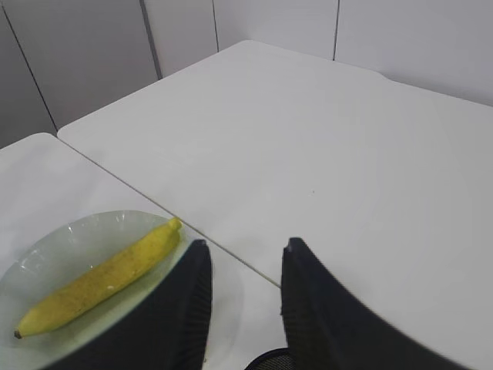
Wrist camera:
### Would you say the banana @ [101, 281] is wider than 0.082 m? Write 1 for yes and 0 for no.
0

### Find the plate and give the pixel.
[46, 255]

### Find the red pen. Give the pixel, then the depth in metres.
not in frame

